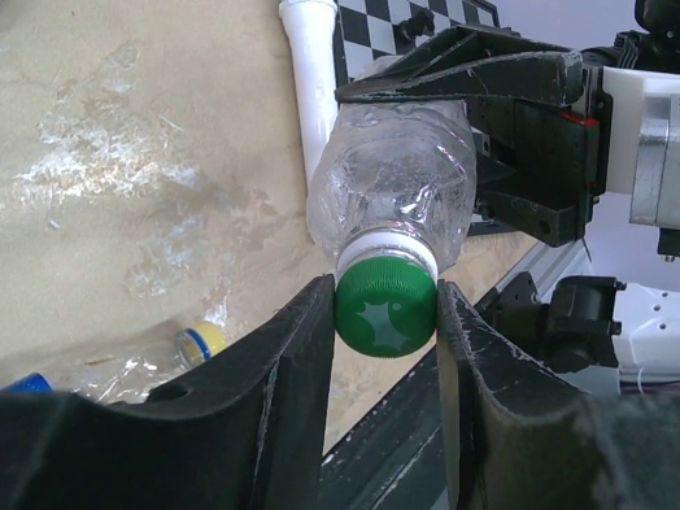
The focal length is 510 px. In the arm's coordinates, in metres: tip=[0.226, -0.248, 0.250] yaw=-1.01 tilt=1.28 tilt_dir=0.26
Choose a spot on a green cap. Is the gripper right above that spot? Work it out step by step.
Green cap: at (384, 301)
Going straight down, the gripper lands at: (383, 286)
Offset right in the image ≈ -0.007 m
Offset up in the image ≈ -0.006 m
Image right, in the arm's axes = (cos(yaw), sin(yaw)) = (cos(-1.01), sin(-1.01)) = (0.532, -0.847)
Image up, in the arm's axes = (-sin(yaw), cos(yaw)) = (0.847, 0.532)
Move = offset right × image right + offset up × image up = -0.007 × (0.532, -0.847) + (-0.006) × (0.847, 0.532) = (-0.009, 0.003) m
New position = tip + move = (0.226, -0.248) + (-0.009, 0.003) = (0.217, -0.245) m
Distance to move = √((-0.009)² + 0.003²) = 0.009 m
Lined up (within 0.02 m)? 0.009 < 0.02, so yes
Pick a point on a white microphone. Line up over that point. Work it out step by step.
White microphone: at (306, 4)
Going straight down, the gripper lands at: (383, 286)
Offset right in the image ≈ 0.087 m (measured parallel to the ground, though from here the point appears left of the landing spot)
Offset up in the image ≈ 0.262 m
Image right, in the arm's axes = (cos(yaw), sin(yaw)) = (cos(-1.01), sin(-1.01)) = (0.532, -0.847)
Image up, in the arm's axes = (-sin(yaw), cos(yaw)) = (0.847, 0.532)
Move = offset right × image right + offset up × image up = 0.087 × (0.532, -0.847) + 0.262 × (0.847, 0.532) = (0.268, 0.066) m
New position = tip + move = (0.226, -0.248) + (0.268, 0.066) = (0.494, -0.182) m
Distance to move = √(0.268² + 0.066²) = 0.276 m
Lined up before moving (within 0.02 m)? 0.276 ≥ 0.02, so no
